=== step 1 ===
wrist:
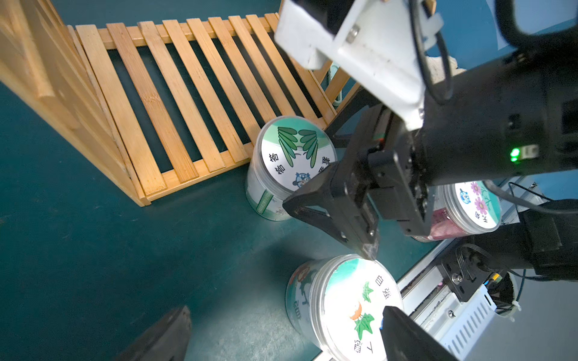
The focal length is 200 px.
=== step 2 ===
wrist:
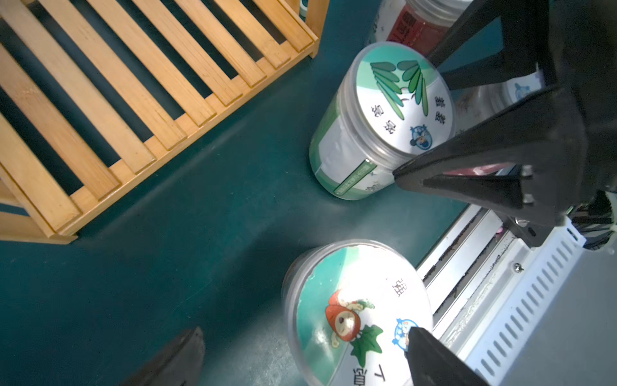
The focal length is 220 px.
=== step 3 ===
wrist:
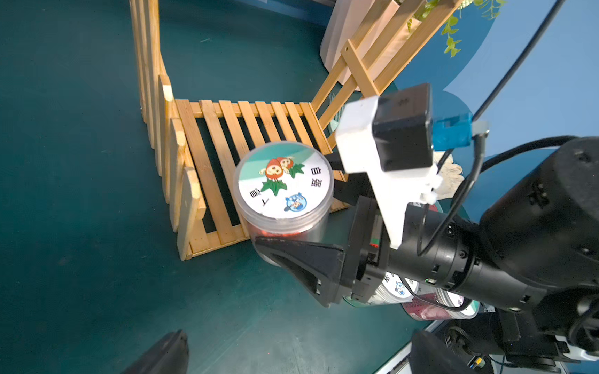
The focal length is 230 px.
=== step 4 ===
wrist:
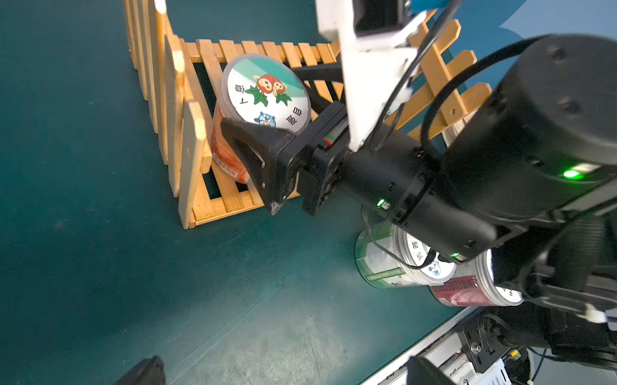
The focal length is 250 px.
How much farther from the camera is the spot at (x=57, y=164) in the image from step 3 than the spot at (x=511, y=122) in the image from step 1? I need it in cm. 16 centimetres
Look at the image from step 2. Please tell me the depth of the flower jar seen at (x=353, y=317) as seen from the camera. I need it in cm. 12 centimetres
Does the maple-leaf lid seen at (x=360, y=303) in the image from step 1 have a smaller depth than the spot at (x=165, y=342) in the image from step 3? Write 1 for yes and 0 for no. 0
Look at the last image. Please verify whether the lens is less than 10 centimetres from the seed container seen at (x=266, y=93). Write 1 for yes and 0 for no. 0
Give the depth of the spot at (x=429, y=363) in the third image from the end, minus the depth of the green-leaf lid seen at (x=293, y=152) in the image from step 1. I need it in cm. -10 centimetres
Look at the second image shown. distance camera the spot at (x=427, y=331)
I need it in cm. 8 centimetres
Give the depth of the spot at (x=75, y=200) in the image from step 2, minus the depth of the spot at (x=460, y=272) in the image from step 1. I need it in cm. -14 centimetres
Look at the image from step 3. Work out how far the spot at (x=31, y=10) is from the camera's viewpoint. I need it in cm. 31 centimetres
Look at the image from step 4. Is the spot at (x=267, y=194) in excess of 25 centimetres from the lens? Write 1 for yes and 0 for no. 0
